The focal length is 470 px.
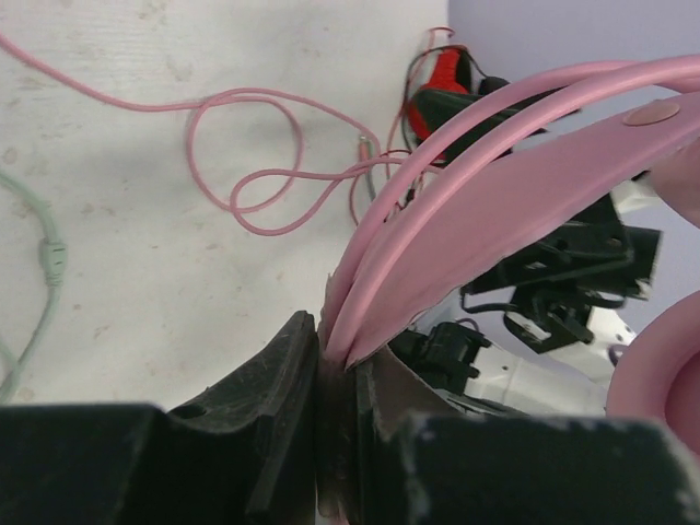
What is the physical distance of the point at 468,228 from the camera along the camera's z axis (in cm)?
11.3

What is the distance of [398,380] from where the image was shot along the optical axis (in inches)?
3.53

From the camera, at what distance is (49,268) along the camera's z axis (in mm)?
307

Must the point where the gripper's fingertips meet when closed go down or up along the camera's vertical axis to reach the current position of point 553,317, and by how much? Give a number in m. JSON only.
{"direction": "down", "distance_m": 0.030}

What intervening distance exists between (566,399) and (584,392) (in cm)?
2.4

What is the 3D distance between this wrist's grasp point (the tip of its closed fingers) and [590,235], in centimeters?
20.6

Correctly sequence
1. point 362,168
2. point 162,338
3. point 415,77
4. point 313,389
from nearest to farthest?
point 313,389, point 162,338, point 362,168, point 415,77

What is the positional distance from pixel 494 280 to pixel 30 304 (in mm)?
307

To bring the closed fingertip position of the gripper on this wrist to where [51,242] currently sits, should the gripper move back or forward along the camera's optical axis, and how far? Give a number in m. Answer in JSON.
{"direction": "forward", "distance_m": 0.159}

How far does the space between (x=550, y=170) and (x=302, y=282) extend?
0.435 meters

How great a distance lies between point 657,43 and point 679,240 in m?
0.285

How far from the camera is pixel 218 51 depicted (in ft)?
1.298

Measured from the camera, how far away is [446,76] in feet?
2.064

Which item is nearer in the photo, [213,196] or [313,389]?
[313,389]

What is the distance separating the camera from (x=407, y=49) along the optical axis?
2.111ft

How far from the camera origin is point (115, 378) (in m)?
0.363

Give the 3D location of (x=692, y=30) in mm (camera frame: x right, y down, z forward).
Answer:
(458, -310, 625)

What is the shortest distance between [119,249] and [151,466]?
1.148ft

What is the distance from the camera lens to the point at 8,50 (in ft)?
0.906

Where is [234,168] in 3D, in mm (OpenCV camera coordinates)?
(-104, -84, 428)

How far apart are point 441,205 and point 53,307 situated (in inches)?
11.94

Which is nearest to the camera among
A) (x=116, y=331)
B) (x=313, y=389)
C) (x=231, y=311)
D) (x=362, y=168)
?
(x=313, y=389)

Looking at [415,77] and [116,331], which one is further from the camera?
[415,77]

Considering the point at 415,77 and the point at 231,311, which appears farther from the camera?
the point at 415,77

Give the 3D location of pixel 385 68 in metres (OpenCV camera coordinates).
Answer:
(0.045, -0.248, 0.606)

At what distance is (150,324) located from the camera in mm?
381

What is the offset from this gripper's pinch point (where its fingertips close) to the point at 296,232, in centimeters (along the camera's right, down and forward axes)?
(-5.3, -5.1, 36.2)
